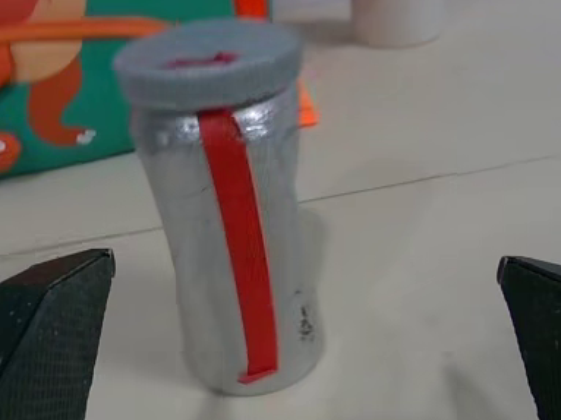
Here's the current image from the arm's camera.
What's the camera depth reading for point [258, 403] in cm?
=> 17.9 centimeters
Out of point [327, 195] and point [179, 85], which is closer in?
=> point [179, 85]
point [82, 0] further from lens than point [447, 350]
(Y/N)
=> Y
